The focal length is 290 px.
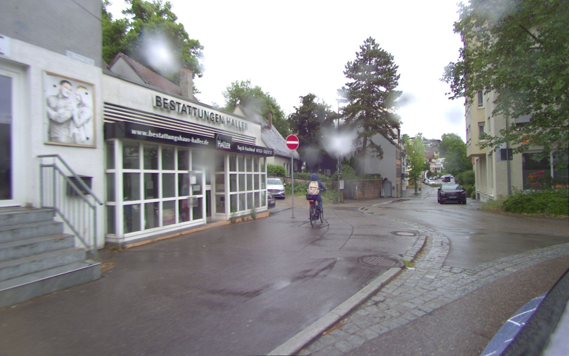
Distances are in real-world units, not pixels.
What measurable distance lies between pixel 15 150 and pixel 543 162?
33.4 meters

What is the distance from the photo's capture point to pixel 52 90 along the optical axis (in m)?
5.35

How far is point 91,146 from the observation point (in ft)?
19.5

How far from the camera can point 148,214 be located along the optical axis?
7.60 meters

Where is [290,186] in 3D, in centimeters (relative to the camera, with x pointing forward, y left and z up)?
(2629, -90, -100)

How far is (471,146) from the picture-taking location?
26585mm

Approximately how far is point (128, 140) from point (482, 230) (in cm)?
984

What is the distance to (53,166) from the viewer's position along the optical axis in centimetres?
528

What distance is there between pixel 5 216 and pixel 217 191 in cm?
642

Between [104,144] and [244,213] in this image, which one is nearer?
[104,144]

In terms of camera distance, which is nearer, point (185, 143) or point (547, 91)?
point (185, 143)

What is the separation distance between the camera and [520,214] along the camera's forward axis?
44.2 feet

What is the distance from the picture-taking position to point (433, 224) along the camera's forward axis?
33.1 feet

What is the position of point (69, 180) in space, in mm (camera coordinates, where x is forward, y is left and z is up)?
(4820, 3457, -90)

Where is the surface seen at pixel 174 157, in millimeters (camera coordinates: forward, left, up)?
(8601, 3094, 481)

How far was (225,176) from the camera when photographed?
31.7 ft

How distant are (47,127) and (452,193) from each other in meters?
25.0

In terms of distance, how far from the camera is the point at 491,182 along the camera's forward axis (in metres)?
23.1

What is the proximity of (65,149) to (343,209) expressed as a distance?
1388 cm

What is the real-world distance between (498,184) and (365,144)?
50.8 feet

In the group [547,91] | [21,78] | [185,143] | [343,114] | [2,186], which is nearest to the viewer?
[21,78]

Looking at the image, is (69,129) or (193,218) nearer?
(69,129)

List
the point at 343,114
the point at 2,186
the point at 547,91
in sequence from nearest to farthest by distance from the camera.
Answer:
the point at 2,186
the point at 547,91
the point at 343,114
